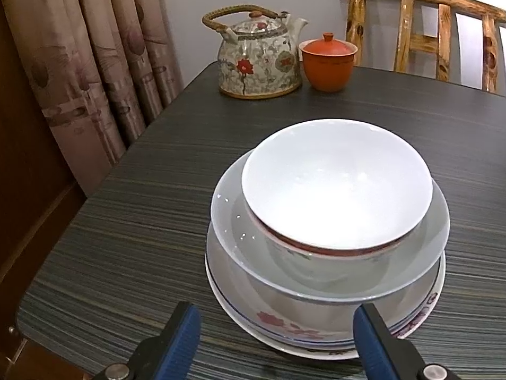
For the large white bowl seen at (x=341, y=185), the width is 0.111 m.
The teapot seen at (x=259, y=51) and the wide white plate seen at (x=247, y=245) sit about 0.345 m from each other.
